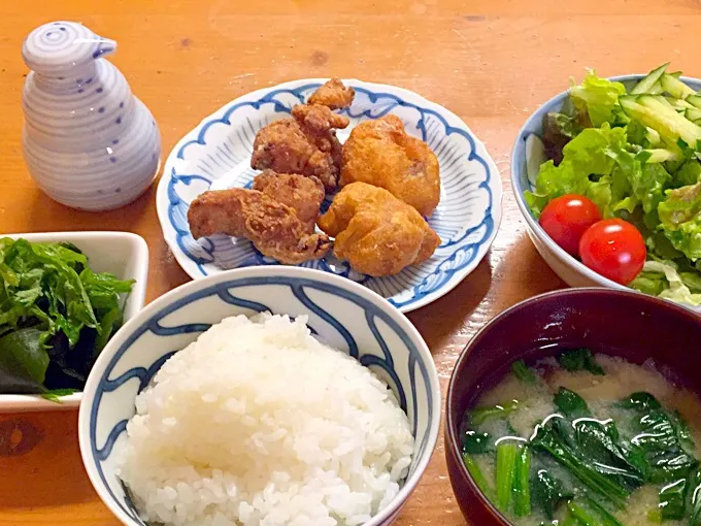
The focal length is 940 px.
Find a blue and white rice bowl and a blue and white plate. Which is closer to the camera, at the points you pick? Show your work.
Blue and white rice bowl: pixel (248, 297), depth: about 33.0 cm
Blue and white plate: pixel (371, 101), depth: about 44.6 cm
Comparison: 33.0 < 44.6
Answer: blue and white rice bowl
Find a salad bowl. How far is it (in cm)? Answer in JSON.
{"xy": [595, 278], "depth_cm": 35.3}
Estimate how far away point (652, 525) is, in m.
0.295
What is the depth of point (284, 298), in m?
0.330
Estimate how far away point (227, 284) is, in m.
0.325
